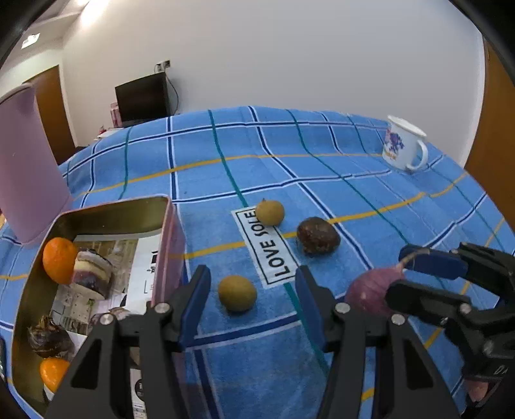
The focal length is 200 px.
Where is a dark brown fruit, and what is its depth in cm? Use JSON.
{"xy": [318, 235], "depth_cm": 15.7}
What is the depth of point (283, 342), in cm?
11.4
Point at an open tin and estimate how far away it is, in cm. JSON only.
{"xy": [119, 206], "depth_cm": 15.4}
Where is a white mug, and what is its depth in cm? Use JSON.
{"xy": [404, 148], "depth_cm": 29.2}
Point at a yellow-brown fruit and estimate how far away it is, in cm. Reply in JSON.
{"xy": [237, 292], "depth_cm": 12.6}
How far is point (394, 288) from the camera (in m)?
0.081
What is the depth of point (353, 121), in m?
0.373
